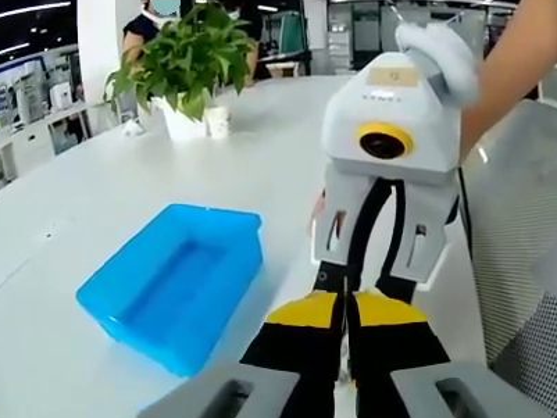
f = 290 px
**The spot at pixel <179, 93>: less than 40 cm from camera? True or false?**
False

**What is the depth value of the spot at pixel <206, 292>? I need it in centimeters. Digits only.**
21.2

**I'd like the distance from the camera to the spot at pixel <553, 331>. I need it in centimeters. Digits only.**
13.9

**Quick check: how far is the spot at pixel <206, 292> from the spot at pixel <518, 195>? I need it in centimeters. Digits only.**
30.7

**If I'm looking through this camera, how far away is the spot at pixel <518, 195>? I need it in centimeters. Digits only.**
22.7

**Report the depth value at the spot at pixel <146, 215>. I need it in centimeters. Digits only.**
41.9

